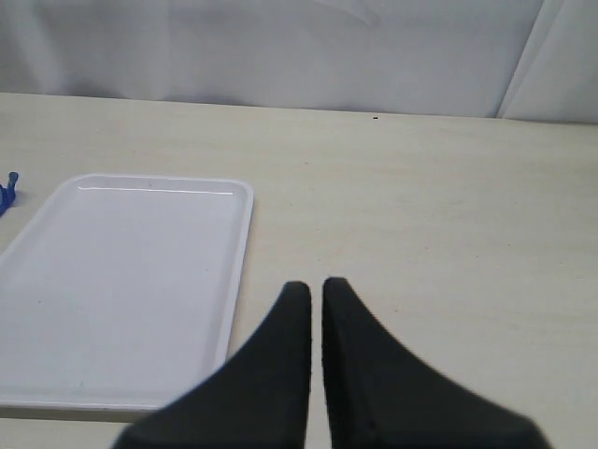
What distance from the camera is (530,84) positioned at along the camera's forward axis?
59.3 cm

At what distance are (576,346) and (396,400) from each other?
1.144 feet

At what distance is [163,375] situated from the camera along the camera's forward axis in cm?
31.3

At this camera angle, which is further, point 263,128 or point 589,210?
point 263,128

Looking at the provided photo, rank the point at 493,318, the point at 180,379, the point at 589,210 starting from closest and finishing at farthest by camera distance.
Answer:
1. the point at 180,379
2. the point at 493,318
3. the point at 589,210

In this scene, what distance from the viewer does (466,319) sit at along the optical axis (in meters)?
0.357

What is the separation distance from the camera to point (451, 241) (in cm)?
43.0

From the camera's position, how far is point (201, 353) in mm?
327

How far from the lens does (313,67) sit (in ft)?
1.975

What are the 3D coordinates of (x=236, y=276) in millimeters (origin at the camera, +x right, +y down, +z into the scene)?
(-50, 58, 376)

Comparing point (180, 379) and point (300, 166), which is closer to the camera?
point (180, 379)

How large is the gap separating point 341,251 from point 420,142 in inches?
9.28

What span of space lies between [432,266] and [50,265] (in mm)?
323

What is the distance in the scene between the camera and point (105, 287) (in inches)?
14.61

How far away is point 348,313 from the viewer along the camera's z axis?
9.4 cm

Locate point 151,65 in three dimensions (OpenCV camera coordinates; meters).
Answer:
(-0.193, -0.187, 0.614)

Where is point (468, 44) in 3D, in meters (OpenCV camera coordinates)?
(0.209, -0.198, 0.570)

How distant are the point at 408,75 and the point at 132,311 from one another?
1.455 feet

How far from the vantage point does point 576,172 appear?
537mm

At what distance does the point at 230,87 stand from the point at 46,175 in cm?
25.6

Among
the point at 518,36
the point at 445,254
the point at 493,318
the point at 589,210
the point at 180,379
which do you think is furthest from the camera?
the point at 518,36

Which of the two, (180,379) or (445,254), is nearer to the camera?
(180,379)

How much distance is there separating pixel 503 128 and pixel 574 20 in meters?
0.146
